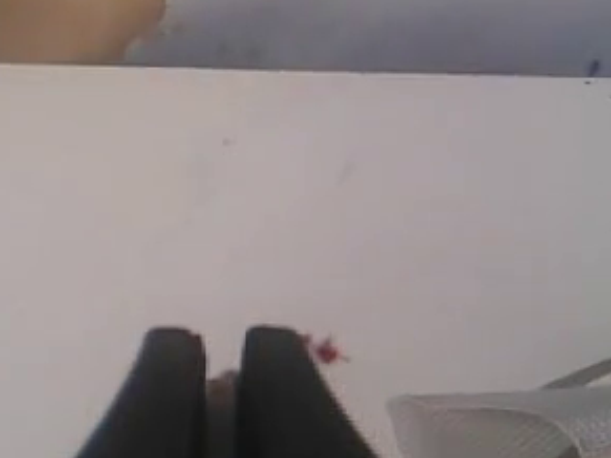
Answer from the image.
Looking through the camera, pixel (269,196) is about 0.460 m away.
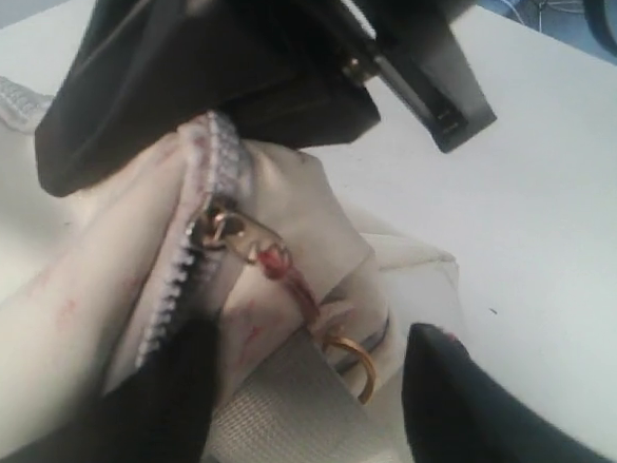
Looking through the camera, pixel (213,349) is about 0.107 m away.
